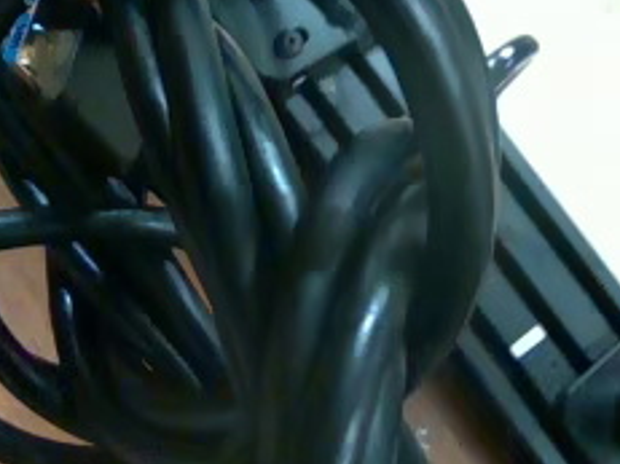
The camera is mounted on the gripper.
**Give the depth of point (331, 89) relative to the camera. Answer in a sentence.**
From the viewpoint of this photo, point (331, 89) is 287 millimeters away.

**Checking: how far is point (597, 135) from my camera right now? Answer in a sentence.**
Point (597, 135) sits 1317 millimeters from the camera.

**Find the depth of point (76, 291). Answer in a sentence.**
From where the picture was taken, point (76, 291) is about 122 millimeters away.

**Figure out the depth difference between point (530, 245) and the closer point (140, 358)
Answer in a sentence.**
With point (140, 358) set to zero depth, point (530, 245) sits at 165 millimeters.

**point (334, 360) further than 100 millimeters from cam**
No

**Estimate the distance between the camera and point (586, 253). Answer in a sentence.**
As far as I can tell, point (586, 253) is 289 millimeters from the camera.

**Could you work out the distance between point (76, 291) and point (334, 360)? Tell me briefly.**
Straight-line distance, point (76, 291) to point (334, 360): 54 millimeters.

